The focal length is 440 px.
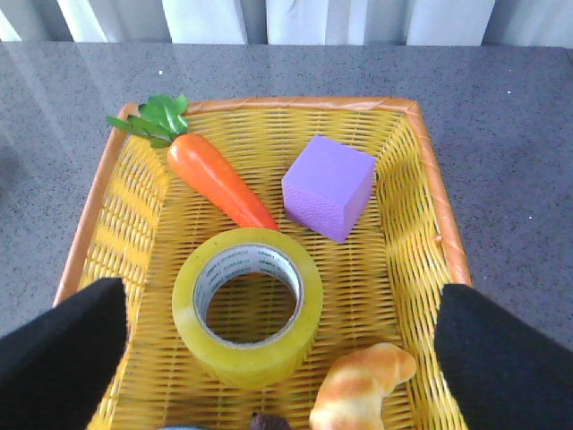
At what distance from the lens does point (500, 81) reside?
0.531 m

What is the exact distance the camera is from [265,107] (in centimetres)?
42.2

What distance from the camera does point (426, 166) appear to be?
0.379 metres

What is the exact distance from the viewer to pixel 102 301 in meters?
0.098

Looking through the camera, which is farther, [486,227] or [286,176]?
[486,227]

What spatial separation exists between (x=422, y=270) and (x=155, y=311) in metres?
0.221

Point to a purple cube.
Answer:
[328, 186]

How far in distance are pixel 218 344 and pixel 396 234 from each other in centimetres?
18.2

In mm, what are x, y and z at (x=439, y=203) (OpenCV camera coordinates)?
(124, -1, 354)

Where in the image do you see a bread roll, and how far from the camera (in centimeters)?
(362,386), 29.8 centimeters

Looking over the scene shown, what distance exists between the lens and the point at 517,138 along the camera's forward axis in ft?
1.570

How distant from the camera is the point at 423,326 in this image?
0.333 metres

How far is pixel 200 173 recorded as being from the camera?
1.274ft

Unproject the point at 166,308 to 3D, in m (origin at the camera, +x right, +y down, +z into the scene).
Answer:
(-0.098, 0.087, 0.371)

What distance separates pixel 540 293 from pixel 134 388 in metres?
0.340

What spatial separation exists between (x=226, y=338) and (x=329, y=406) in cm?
10.2

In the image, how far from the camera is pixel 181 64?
56.8 cm

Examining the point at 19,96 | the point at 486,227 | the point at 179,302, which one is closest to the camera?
the point at 179,302

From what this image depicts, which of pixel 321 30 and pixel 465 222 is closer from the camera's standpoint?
pixel 465 222

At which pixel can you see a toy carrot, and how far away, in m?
(218, 184), 0.389 m

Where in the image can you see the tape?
(248, 339)
